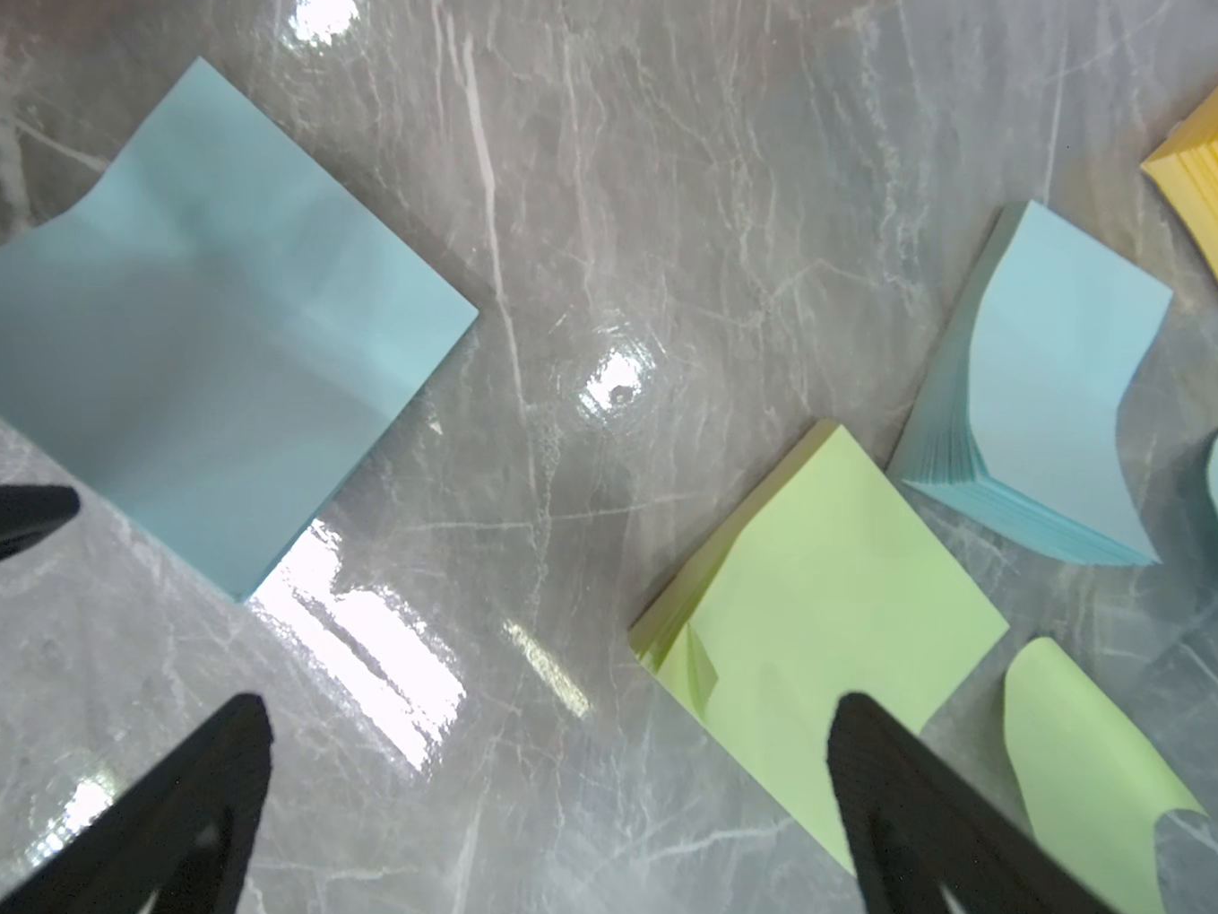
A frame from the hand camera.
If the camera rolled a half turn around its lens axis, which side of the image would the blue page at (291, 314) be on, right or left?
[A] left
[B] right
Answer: [B] right
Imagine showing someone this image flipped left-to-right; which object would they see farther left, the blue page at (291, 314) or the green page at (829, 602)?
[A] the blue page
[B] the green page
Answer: [B] the green page
